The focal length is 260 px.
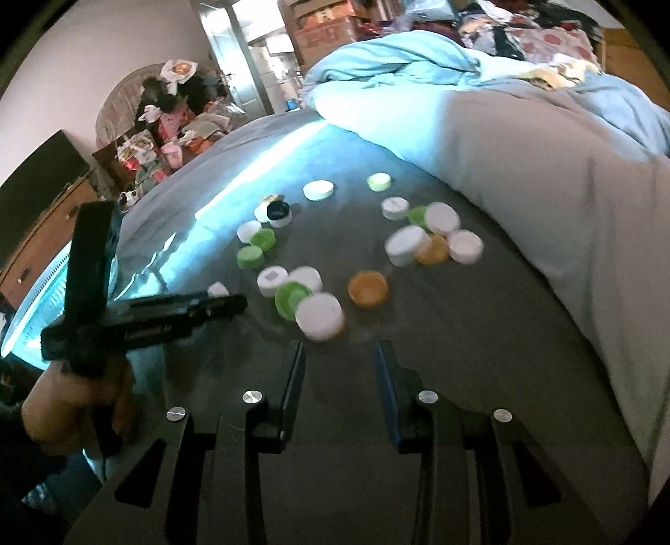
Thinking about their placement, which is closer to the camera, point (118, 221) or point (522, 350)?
point (522, 350)

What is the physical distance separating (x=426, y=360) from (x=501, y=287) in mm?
85

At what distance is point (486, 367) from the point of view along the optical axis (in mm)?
134

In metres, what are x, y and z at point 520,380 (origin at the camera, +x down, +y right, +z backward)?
(0.060, 0.115, -0.120)

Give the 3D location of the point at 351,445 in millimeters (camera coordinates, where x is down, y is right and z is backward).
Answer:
(94, 9, -127)

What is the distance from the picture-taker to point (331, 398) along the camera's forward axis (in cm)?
15.1

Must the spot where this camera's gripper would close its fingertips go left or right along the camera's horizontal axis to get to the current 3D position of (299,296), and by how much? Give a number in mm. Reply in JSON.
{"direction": "left", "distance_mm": 29}

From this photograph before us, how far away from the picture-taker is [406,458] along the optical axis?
0.113 metres

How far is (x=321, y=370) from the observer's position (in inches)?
6.55

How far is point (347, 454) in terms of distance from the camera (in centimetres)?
12.3

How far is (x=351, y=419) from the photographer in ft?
0.452

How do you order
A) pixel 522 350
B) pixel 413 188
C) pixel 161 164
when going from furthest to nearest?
pixel 161 164 → pixel 413 188 → pixel 522 350

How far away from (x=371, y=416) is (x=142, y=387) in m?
0.216

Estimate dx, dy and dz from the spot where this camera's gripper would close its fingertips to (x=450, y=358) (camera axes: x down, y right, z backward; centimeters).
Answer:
(1.2, 7.2, -1.8)

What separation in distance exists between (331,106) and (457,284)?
64.1cm

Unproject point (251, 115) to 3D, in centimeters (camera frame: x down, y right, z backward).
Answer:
(-162.8, -81.3, -203.1)

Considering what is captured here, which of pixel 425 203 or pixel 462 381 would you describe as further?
pixel 425 203

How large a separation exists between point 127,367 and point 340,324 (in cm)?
17.2

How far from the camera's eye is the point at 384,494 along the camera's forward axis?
101 mm

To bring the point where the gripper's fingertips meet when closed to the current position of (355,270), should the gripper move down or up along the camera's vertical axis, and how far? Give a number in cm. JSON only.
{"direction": "up", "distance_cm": 4.8}

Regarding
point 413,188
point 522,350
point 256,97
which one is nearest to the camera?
point 522,350

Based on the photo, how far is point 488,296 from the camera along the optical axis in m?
0.167

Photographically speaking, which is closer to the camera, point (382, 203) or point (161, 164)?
point (382, 203)

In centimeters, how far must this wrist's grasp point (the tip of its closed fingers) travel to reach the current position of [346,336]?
5.2

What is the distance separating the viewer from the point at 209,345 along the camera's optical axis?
0.204 metres

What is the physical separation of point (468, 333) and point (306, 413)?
4.68 inches

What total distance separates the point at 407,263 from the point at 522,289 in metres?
0.100
